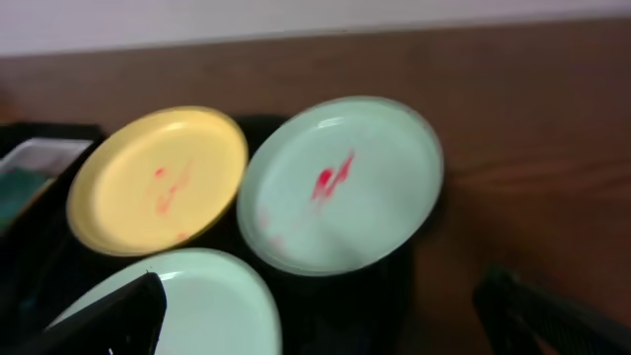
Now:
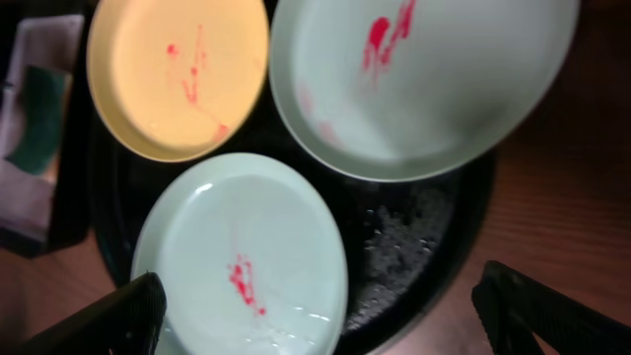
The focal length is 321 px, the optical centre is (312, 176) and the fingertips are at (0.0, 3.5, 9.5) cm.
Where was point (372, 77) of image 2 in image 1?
[317, 205]
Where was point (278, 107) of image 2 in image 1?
[238, 220]
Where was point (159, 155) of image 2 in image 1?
[112, 248]
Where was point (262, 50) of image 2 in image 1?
[236, 181]
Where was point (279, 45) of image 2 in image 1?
[251, 178]
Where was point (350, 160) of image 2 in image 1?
[293, 264]
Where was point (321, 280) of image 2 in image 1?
out of view
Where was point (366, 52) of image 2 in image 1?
[314, 190]
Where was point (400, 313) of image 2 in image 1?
out of view
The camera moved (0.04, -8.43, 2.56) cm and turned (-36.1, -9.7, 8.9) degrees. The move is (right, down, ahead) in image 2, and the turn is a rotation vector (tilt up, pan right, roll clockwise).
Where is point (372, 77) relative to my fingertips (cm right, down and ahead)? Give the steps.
Same point in image 1: (317, 205)
Lens distortion: small
Corrected for the turn = (317, 205) rotated by (36.1, 9.7, -8.9) degrees = (366, -24)
Shift in y = -24 - 77 = -101 px
Pixels from centre = -24 - 176 = -200 px
Depth = (focal length × move down - pixels from centre × move ahead) / shift = (321 × (-8.43) - (-200) × 2.56) / (-101) = (-2706.03 - (-512)) / (-101) = -2194.03 / (-101) = 21.7 cm
Right of the camera = (x - centre x) × depth / focal length = (372 - 312) × 21.7 / 321 = 4.1 cm
Down from the camera = (y - centre y) × depth / focal length = (77 - 176) × 21.7 / 321 = -6.7 cm
From the fingertips = (right, down, depth) - fingertips = (4.1, -6.7, 21.7) - (0.0, 3.5, 9.5) = (4.1, -10.2, 12.2) cm
Between the fingers? no
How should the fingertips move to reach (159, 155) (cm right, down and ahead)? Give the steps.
Same point in image 1: (112, 248)
Lens distortion: small
Corrected for the turn = (112, 248) rotated by (36.1, 9.7, -8.9) degrees = (173, 66)
Shift in y = 66 - 155 = -89 px
Pixels from centre = 66 - 176 = -110 px
Depth = (focal length × move down - pixels from centre × move ahead) / shift = (321 × (-8.43) - (-110) × 2.56) / (-89) = (-2706.03 - (-281.6)) / (-89) = -2424.43 / (-89) = 27.2 cm
Right of the camera = (x - centre x) × depth / focal length = (159 - 312) × 27.2 / 321 = -13.0 cm
Down from the camera = (y - centre y) × depth / focal length = (155 - 176) × 27.2 / 321 = -1.8 cm
From the fingertips = (right, down, depth) - fingertips = (-13.0, -1.8, 27.2) - (0.0, 3.5, 9.5) = (-13.0, -5.3, 17.7) cm
Between the fingers? no
